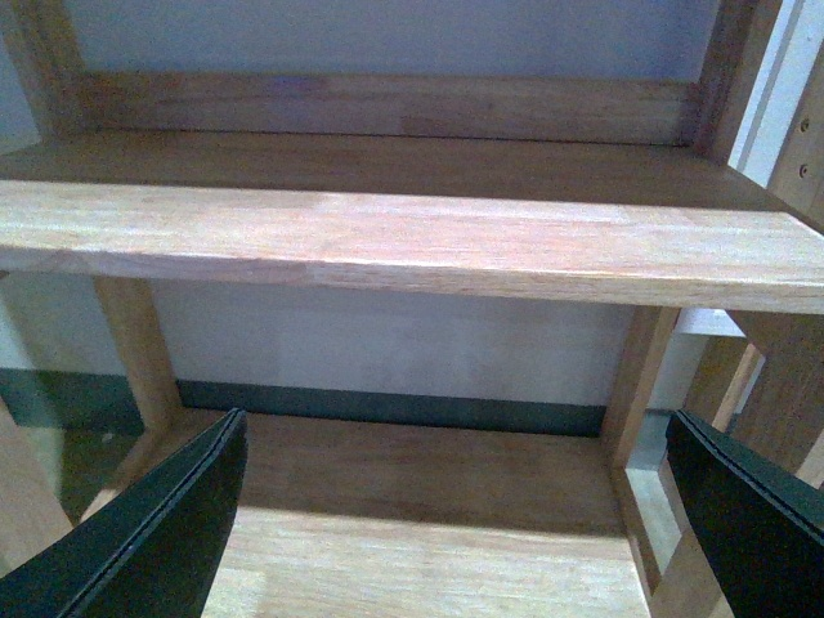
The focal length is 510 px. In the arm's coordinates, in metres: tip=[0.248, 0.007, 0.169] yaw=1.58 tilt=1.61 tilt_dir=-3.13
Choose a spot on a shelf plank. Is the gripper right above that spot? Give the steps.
Shelf plank: pixel (412, 238)
Going straight down, the gripper lands at: (446, 593)
Offset right in the picture ≈ -0.009 m
Offset up in the picture ≈ 0.207 m
Picture right, in the arm's axes = (cos(yaw), sin(yaw)) = (cos(1.58), sin(1.58)) = (-0.009, 1.000)
Picture up, in the arm's axes = (-sin(yaw), cos(yaw)) = (-1.000, -0.009)
Move = offset right × picture right + offset up × picture up = -0.009 × (-0.009, 1.000) + 0.207 × (-1.000, -0.009) = (-0.207, -0.011) m
Target = tip + move = (0.248, 0.007) + (-0.207, -0.011) = (0.041, -0.004) m
Length of the move = √((-0.207)² + (-0.011)²) = 0.207 m
Lined up (within 0.02 m)? 0.207 ≥ 0.02, so no
